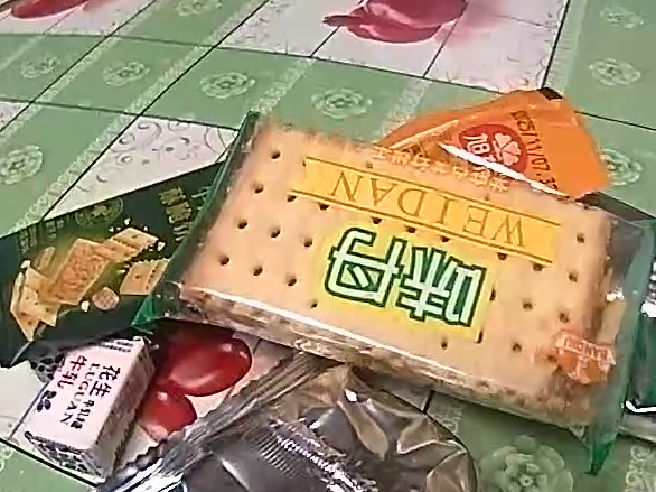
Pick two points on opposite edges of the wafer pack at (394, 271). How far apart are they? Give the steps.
True size ≈ 9.4 cm
Opposite edges: (203, 216), (630, 340)
Size in pixels = √((630 - 203)² + (340 - 216)²) = 445 px
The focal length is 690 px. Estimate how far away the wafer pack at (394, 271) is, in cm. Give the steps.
Depth = focal length × true size / size in pixels = 690 × 9.4 / 445 = 14.6 cm
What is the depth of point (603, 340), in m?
0.129
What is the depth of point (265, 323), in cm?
13.9
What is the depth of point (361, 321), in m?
0.136
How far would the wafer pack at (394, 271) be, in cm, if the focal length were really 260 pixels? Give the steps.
Depth = focal length × true size / size in pixels = 260 × 9.4 / 445 = 5.5 cm
